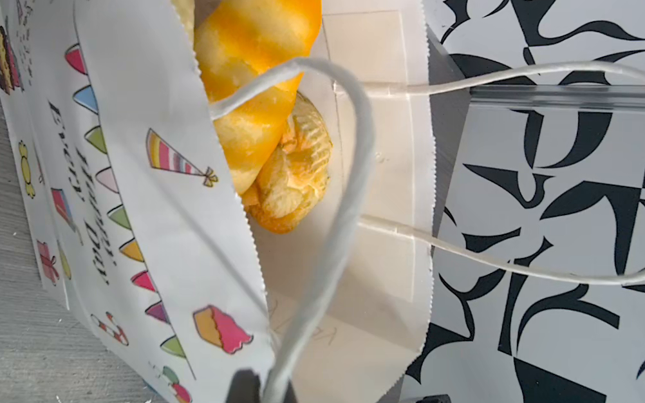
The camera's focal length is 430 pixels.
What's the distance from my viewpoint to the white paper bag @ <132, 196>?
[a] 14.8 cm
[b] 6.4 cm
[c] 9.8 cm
a
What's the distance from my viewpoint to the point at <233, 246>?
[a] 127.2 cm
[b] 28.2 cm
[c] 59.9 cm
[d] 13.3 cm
d
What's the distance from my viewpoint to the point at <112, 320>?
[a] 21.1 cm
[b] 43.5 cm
a
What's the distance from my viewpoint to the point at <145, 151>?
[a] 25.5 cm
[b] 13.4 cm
b
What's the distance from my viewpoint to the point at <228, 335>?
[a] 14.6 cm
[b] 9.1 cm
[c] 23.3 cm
a
